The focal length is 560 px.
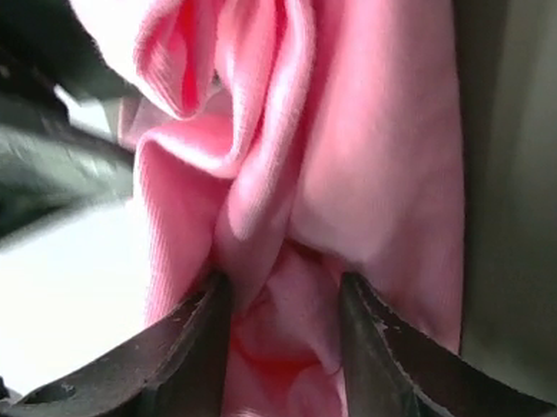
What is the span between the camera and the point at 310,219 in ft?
0.385

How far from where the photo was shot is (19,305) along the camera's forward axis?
2.927ft

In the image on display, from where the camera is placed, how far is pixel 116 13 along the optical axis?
10.9 cm

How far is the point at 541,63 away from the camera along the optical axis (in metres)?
0.083

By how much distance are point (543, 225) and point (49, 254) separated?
0.885 m

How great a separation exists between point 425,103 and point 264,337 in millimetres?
70

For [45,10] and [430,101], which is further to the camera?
[45,10]

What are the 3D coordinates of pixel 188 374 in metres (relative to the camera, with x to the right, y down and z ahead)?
(-0.014, 0.026, 0.087)

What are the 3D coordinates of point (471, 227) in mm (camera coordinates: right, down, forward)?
(39, 4, 113)

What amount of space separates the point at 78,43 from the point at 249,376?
10.3 centimetres

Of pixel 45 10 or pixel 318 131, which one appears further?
pixel 45 10

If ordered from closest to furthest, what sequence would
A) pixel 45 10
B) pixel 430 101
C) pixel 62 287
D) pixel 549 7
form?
pixel 549 7
pixel 430 101
pixel 45 10
pixel 62 287

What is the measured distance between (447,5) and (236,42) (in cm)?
4.1

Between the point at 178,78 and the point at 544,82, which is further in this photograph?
the point at 178,78

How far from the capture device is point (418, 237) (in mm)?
114

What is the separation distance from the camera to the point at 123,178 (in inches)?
5.05

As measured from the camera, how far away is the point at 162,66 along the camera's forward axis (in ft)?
0.359

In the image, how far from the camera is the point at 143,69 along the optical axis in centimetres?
10.8

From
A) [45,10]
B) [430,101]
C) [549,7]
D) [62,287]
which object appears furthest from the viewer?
[62,287]

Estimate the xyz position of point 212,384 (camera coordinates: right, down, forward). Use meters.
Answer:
(-0.013, 0.034, 0.110)

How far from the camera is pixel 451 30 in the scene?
9.6 cm

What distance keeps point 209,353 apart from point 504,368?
6.3cm

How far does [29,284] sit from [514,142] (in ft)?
2.981
